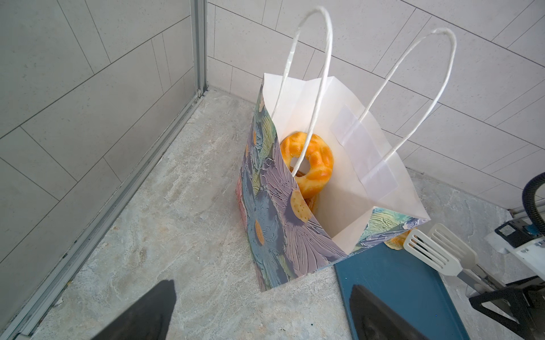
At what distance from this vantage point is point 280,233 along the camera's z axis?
0.731ft

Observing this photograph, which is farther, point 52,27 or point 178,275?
point 178,275

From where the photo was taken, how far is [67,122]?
28.4 cm

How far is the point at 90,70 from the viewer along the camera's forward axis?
0.956 ft

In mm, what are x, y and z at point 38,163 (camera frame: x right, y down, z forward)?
(-311, -22, 263)

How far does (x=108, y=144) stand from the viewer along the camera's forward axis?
1.194 feet

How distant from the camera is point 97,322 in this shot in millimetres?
278

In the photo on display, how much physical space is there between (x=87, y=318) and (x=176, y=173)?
26.0 centimetres

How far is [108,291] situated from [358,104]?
0.46m

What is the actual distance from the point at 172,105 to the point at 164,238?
341 millimetres

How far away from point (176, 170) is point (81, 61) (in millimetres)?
222

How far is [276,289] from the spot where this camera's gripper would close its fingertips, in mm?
301

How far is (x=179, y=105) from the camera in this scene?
55.4 centimetres

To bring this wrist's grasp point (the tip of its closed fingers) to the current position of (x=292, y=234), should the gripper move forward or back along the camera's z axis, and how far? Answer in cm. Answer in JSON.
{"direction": "forward", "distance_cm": 10.3}

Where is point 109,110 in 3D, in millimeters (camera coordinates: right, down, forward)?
(-279, -118, 345)

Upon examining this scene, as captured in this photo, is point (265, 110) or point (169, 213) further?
point (169, 213)

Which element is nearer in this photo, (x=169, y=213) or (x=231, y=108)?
(x=169, y=213)

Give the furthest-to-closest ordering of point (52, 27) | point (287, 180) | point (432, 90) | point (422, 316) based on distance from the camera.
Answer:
1. point (432, 90)
2. point (422, 316)
3. point (52, 27)
4. point (287, 180)

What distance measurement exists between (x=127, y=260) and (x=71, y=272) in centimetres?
8.2

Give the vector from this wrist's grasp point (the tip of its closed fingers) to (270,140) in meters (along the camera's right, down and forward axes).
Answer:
(0.008, -0.090, 0.109)

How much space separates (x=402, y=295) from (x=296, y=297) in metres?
0.24

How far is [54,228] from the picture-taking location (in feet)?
1.02

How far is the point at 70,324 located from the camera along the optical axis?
0.27 m

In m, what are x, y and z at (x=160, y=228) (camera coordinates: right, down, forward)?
(-0.196, 0.086, 0.363)

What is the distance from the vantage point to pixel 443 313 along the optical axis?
1.341 ft

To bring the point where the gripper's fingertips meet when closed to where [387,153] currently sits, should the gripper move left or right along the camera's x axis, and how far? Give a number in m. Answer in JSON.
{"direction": "right", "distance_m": 0.155}

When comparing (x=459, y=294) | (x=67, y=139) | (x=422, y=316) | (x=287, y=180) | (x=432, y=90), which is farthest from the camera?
(x=432, y=90)
